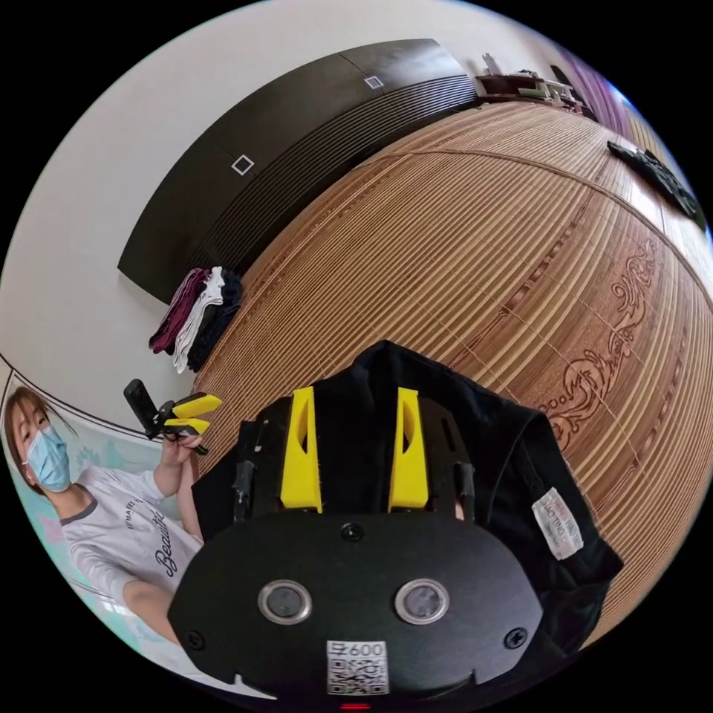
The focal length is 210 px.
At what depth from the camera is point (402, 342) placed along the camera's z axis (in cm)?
31.8

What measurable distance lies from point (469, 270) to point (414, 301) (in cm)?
10.5

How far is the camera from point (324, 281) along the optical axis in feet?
1.64

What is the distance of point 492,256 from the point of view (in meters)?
0.27

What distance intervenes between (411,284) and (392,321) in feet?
0.26

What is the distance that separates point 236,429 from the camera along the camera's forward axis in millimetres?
517

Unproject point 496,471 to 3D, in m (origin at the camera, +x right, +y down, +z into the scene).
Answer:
(0.153, 0.113, 0.173)

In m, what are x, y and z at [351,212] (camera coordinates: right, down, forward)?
(-0.003, -0.488, 0.565)

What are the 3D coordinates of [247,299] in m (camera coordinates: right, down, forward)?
(-0.457, -0.283, 0.817)

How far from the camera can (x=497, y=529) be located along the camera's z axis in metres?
0.15

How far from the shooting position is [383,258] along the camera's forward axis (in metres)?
0.41

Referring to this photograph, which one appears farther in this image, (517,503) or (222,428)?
(222,428)

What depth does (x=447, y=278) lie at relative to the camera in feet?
1.00

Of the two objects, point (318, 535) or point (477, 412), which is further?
point (477, 412)

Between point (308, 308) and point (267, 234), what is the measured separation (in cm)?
102.0

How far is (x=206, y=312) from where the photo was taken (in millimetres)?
737

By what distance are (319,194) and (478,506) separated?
1527mm

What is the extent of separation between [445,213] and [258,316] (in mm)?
625

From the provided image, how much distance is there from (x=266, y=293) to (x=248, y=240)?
75.4 cm

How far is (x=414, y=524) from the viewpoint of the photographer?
0.04 meters

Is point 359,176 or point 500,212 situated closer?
point 500,212

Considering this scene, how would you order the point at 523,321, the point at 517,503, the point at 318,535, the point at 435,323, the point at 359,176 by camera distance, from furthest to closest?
the point at 359,176 > the point at 435,323 > the point at 523,321 > the point at 517,503 > the point at 318,535

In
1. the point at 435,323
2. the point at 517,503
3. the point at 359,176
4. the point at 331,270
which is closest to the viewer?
the point at 517,503
